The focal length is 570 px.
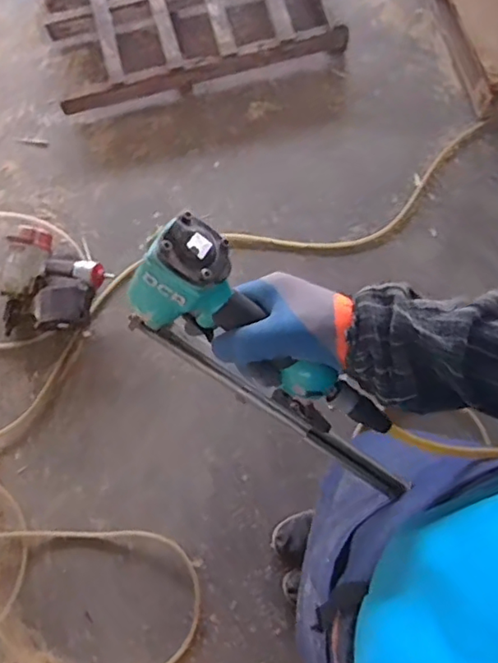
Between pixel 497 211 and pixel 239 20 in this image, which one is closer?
pixel 497 211

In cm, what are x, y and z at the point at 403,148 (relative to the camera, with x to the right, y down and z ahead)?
(48.2, -56.9, 178.8)

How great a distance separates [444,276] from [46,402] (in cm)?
119.2

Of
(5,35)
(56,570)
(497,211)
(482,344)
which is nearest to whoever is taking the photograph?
(482,344)

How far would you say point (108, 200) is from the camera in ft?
5.665

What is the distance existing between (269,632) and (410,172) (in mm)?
1362

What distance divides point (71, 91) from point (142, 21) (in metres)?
0.337

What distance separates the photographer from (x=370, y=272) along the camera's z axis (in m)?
1.671

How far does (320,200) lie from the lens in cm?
170.7

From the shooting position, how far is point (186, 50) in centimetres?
189.2

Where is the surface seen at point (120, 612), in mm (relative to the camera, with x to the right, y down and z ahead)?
(-323, 707, 1407)

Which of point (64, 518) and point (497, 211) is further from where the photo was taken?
point (497, 211)

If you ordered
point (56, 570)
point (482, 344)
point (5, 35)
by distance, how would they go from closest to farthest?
point (482, 344) < point (56, 570) < point (5, 35)

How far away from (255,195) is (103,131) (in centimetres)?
53.6

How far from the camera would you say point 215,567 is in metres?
1.427

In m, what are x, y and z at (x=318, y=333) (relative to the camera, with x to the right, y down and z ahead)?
(0.055, 0.001, 0.450)

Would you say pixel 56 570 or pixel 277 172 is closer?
pixel 56 570

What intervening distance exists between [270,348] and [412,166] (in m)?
1.486

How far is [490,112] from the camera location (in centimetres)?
175.2

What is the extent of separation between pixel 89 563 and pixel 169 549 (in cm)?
21.2

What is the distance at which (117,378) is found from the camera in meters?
1.609

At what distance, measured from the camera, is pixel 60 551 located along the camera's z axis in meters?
1.437

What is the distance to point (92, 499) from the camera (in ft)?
4.914
